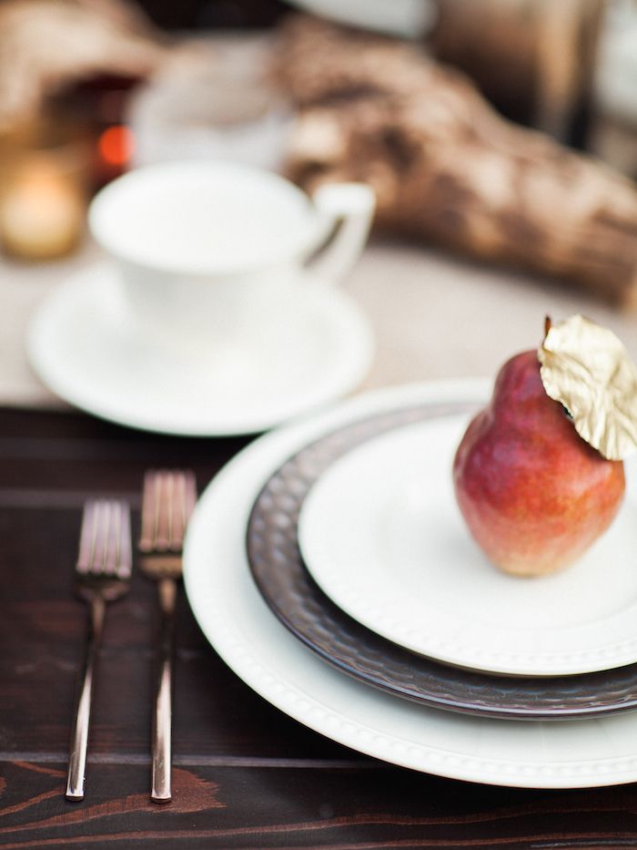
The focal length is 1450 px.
Operator: How wide do my fingers need to spread to hold the white teacup? I need it in inches. Reply in plain English.
Robot: The true width of the white teacup is 3.3 inches.
Operator: How wide do my fingers need to spread to hold the red pear? I need it in inches. Reply in plain English.
Robot: The true width of the red pear is 3.1 inches.
Operator: What does the white saucer seen at column 186, row 381 measure lengthwise? I need it in inches. Reply in plain English.
Robot: The longest side of the white saucer seen at column 186, row 381 is approximately 6.6 inches.
Operator: Estimate the physical length of the white teacup from the picture. I need it in inches. Reply in plain English.
Robot: The longest visible dimension of the white teacup is 5.0 inches.
Operator: The red pear — depth? I need it in inches. Reply in plain English.
Robot: The red pear is at a depth of 21.0 inches.
